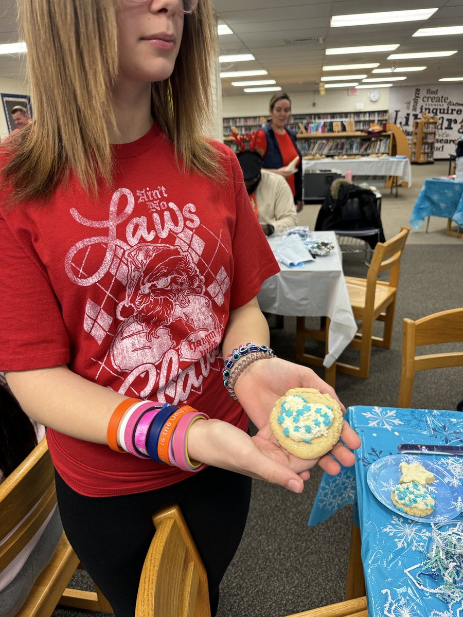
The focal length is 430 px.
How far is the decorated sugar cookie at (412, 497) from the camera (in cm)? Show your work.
Edge pixels: (391, 500), (434, 500)
Real span ≈ 8.1 cm
Apparent span = 434 − 391 = 43 px
Depth = focal length × real span / apparent span = 430 × 8.1 / 43 = 81.0 cm
